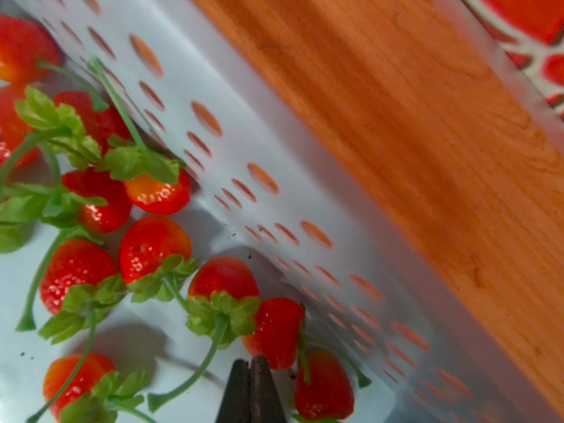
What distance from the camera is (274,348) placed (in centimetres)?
11.1

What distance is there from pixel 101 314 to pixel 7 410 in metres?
0.045

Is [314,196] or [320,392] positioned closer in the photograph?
[314,196]

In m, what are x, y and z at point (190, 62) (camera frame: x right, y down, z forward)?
(-0.015, -0.023, 0.046)

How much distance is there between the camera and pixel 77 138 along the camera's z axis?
0.084m

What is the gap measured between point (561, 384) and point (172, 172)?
0.760 ft

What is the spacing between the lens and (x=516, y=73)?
0.209 m

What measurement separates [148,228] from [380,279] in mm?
78

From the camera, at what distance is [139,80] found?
0.219 feet

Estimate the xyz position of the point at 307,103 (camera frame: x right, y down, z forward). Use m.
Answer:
(0.011, -0.048, 0.140)

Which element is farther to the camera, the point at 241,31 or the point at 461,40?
the point at 461,40

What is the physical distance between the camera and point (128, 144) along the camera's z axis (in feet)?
0.302

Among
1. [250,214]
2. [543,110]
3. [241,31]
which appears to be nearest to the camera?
[250,214]

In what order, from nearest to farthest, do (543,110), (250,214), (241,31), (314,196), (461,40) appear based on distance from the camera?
1. (314,196)
2. (250,214)
3. (241,31)
4. (461,40)
5. (543,110)

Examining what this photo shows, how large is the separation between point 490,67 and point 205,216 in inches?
7.82

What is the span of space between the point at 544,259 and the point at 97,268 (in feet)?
0.745

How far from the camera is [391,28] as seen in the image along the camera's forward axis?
158 millimetres

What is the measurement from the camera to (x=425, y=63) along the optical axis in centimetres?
16.4

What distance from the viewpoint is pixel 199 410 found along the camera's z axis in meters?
0.114

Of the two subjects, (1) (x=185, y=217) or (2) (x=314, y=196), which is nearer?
(2) (x=314, y=196)

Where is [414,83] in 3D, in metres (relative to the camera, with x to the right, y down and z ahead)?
(0.068, -0.063, 0.161)

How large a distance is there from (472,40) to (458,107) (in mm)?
57

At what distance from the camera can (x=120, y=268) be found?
0.322 feet
